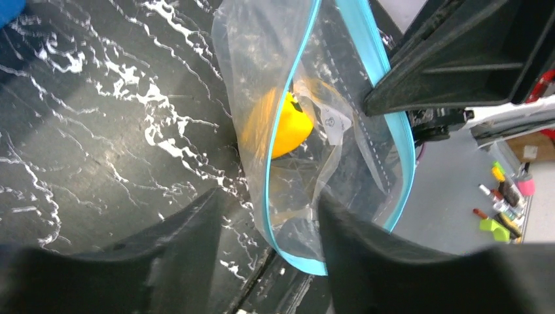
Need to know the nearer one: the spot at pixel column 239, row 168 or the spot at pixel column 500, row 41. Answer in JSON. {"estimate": "spot at pixel column 500, row 41"}
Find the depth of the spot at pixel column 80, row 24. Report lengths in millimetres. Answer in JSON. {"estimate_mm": 315}
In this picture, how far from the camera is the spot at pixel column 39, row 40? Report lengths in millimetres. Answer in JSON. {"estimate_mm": 294}
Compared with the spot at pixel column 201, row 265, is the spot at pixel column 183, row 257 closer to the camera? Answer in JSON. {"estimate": true}
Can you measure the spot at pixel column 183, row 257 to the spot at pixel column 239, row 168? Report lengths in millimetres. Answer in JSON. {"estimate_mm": 294}
